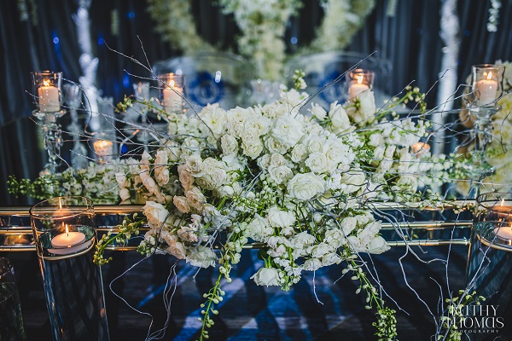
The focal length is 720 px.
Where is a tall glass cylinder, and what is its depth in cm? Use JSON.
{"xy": [486, 83], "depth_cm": 167.0}
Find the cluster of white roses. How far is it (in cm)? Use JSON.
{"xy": [275, 182], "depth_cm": 116.8}
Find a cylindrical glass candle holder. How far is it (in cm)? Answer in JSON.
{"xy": [47, 90], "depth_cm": 171.1}
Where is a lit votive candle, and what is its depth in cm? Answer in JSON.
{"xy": [68, 242], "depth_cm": 117.0}
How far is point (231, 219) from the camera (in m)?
1.164
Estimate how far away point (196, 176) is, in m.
1.149
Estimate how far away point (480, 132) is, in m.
1.665
